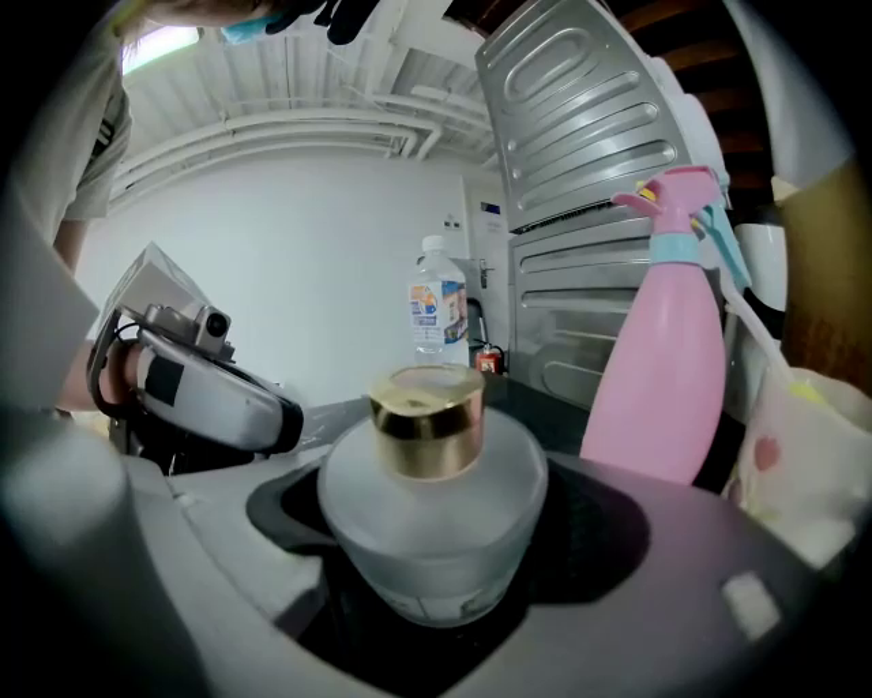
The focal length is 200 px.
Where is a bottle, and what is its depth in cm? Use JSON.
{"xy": [438, 289], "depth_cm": 23.0}
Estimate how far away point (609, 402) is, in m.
0.102
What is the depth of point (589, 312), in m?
0.388
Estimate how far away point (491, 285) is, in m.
2.298
